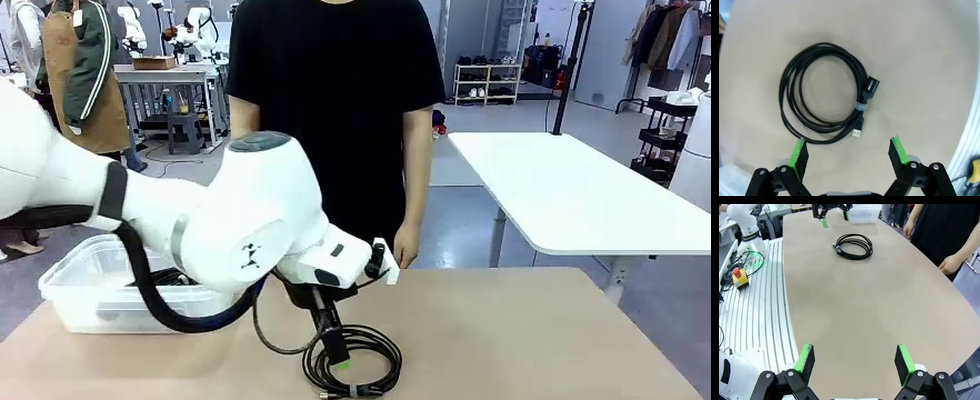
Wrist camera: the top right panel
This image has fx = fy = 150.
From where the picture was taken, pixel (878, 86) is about 0.236 m away.
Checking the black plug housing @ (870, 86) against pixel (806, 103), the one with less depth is the black plug housing @ (870, 86).
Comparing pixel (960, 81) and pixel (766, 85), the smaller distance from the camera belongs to pixel (960, 81).
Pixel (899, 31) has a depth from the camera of 0.221 m.
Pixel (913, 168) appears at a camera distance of 0.089 m.
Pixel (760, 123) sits 0.271 m from the camera.
